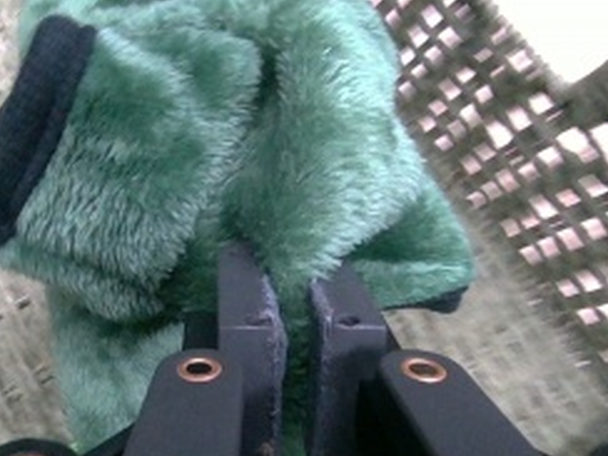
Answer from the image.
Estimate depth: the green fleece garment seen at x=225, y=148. 117 millimetres.
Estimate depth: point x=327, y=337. 80 millimetres.
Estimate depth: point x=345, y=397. 82 millimetres.
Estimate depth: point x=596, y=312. 198 millimetres.
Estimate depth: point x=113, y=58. 110 millimetres.
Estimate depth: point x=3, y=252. 108 millimetres.
